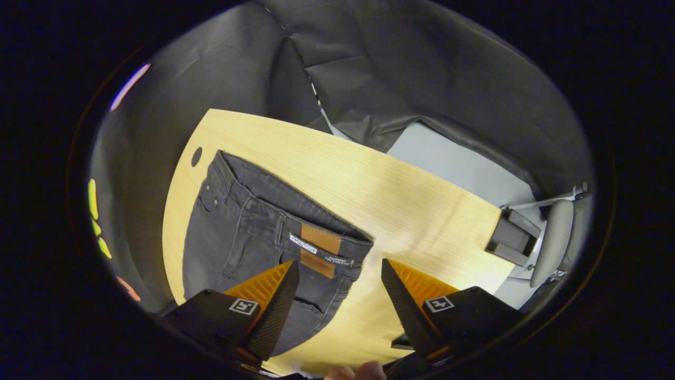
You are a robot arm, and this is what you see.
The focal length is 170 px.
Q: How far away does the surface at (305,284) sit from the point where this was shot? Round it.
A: 0.16 m.
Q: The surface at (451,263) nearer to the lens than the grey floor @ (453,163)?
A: Yes.
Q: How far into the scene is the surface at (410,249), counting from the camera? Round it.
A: 0.15 m.
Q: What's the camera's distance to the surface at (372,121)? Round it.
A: 0.91 m.
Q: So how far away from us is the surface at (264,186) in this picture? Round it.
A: 0.20 m.
